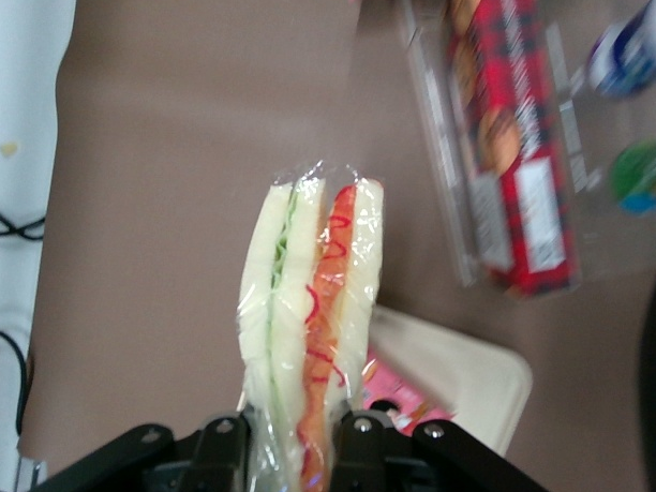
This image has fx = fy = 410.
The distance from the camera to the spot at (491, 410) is 407 millimetres.
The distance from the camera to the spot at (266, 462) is 118 millimetres.
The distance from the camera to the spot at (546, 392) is 402 millimetres.
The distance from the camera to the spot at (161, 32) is 416 millimetres.
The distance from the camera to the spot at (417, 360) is 410 millimetres.
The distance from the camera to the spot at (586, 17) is 353 millimetres.
